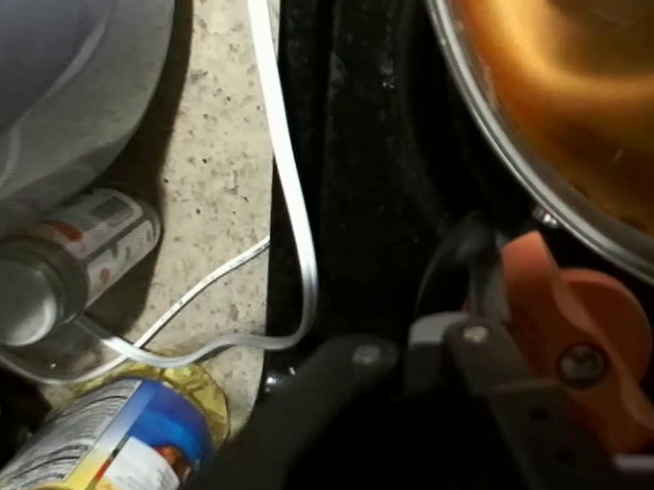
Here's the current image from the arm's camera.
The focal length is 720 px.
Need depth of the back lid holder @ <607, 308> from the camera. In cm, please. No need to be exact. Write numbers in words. Seventeen centimetres
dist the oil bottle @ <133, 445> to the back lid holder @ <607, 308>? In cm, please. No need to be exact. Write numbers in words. Twenty-eight centimetres
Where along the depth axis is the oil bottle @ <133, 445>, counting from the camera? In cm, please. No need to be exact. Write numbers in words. Thirty-nine centimetres
